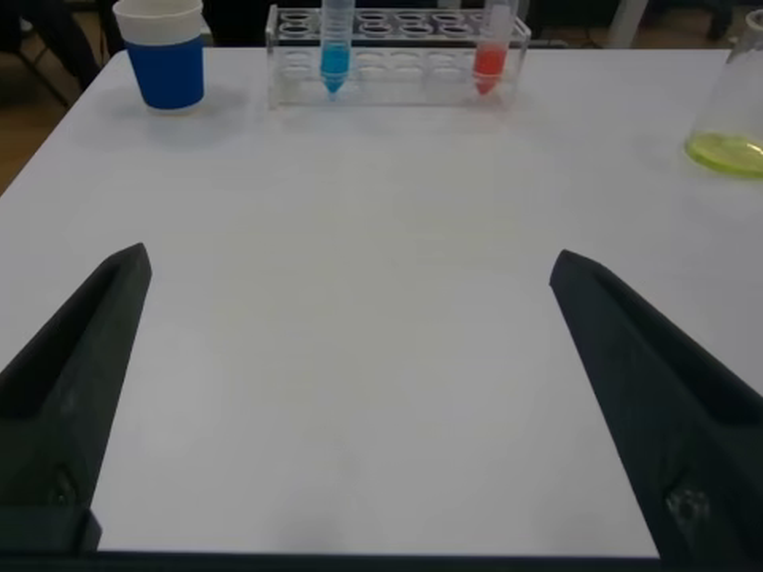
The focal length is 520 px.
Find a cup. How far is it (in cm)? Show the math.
Position in the image: (158, 23)
Opposite edges: (129, 55), (201, 55)
Apparent span = 201 - 129 = 72 px
True span: about 6.2 cm
Distance = focal length * true span / apparent span = 520 * 6.2 / 72 = 44.8 cm
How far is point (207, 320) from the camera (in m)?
0.299
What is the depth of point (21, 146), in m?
1.887
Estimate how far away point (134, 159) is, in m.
0.427
